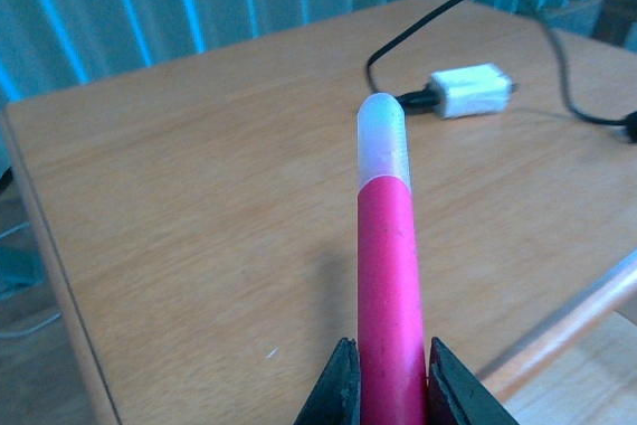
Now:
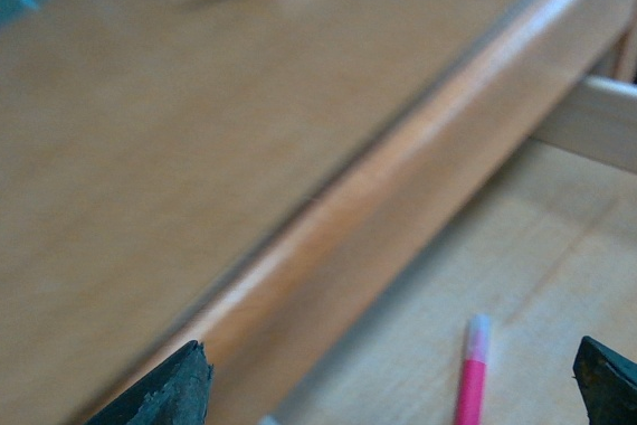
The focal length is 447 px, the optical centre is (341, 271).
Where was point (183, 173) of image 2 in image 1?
hidden
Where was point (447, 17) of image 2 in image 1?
[611, 213]
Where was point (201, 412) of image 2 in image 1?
on the gripper
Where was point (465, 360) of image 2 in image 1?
out of view
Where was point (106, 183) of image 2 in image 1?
[303, 260]
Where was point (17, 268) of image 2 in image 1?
[222, 318]
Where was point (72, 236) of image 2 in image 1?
[275, 302]
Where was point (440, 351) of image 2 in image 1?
out of view
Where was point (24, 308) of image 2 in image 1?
[235, 360]
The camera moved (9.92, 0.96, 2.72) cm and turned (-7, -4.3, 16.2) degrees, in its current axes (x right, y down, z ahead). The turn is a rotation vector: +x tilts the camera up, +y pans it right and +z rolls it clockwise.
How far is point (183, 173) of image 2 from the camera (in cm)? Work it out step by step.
Match in image 1: hidden, so can't triangulate
Estimated depth ≈ 18.5 cm
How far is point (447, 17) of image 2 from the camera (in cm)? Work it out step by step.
Match in image 1: (611, 213)
Lens distortion: small
With the camera's turn undone = (611, 213) rotated by (7, 4.3, -16.2) degrees = (632, 67)
Shift in x = 632 − 447 = 185 px
Pixels from centre = 632 − 341 = 291 px
Depth = (focal length × move right − pixels from centre × move ahead) / shift = (447 × 9.92 − 291 × 2.72) / 185 = (4434.24 − 791.52) / 185 = 3642.72 / 185 = 19.7 cm
